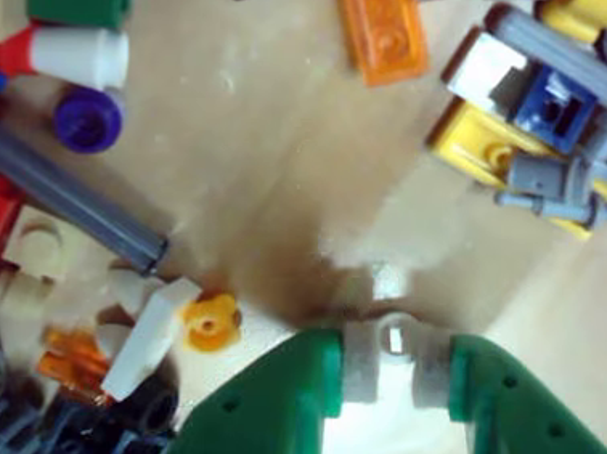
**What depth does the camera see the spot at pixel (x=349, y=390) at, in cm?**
9.4 centimetres

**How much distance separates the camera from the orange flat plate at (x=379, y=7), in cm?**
7.9 centimetres

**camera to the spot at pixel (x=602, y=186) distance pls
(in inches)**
3.4 inches

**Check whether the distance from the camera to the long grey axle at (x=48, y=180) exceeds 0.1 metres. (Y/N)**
N

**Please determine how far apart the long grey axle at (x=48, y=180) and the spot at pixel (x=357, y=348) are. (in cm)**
5.5 centimetres

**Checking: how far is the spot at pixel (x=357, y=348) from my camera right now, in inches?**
3.7 inches

